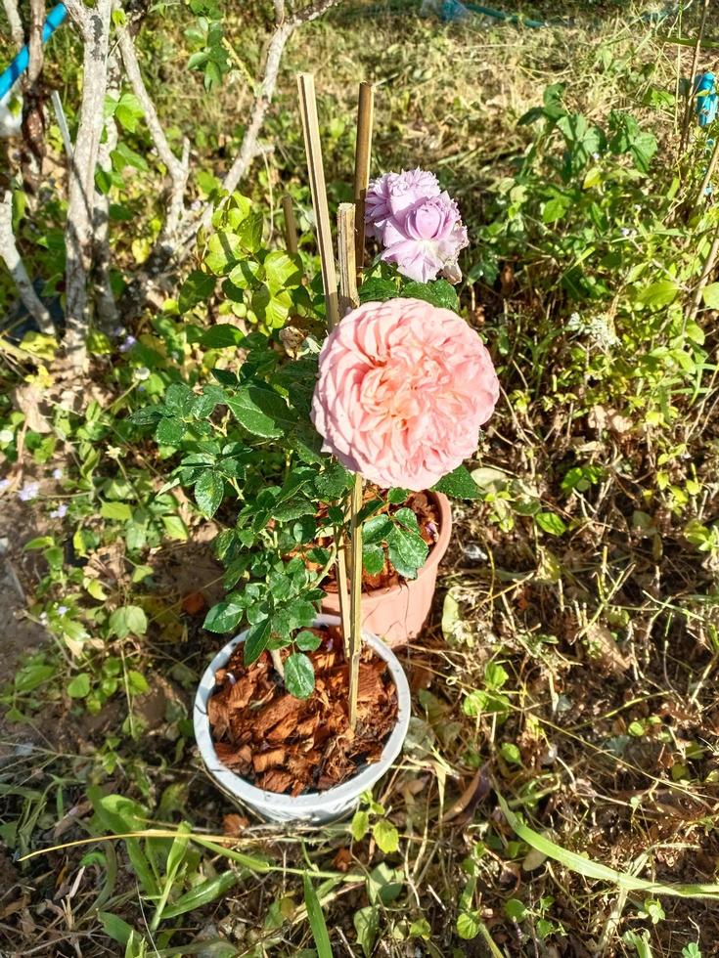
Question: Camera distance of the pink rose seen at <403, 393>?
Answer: 0.637 m

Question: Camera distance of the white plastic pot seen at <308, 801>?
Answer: 0.940 m

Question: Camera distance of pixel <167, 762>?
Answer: 1.134 m

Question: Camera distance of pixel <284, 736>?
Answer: 0.987 m

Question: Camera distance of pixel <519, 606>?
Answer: 1.261 m

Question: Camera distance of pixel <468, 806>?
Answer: 1.102 m

